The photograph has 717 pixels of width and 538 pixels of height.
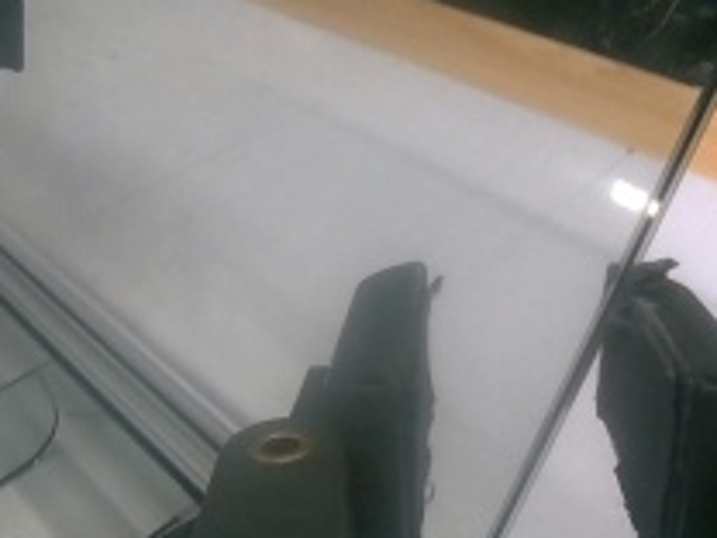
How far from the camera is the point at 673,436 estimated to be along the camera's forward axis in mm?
71

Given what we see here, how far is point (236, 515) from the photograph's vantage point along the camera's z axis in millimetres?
62

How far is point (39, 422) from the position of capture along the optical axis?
0.615 feet

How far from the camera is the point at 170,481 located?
18.0 cm

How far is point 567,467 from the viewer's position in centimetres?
17.4

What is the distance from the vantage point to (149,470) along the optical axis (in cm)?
18.3

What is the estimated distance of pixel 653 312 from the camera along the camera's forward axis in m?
0.09

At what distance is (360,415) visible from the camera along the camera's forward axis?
7.3 centimetres

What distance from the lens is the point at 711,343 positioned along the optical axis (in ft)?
0.25
